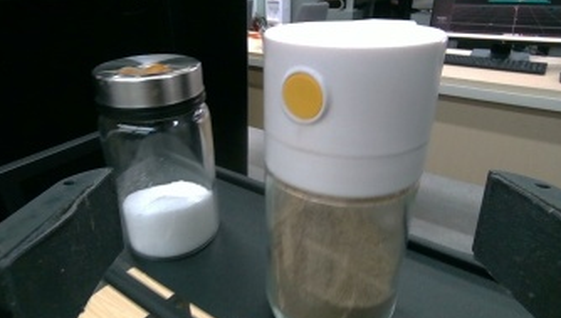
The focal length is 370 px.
I need to know which of the spot at <150, 206> and the spot at <466, 234> is farther from the camera.
the spot at <466, 234>

Depth reading at the spot at <195, 2>?
roughly 1.06 m

Not the pixel distance, the real one: how far is the spot at <506, 130> from the spot at <150, 206>?
roughly 1.49 m

Estimate how far from the lens the spot at <482, 15> is.
roughly 1.72 m

Checking: how far is the spot at <74, 64> from the spot at <229, 138>?
roughly 0.57 m

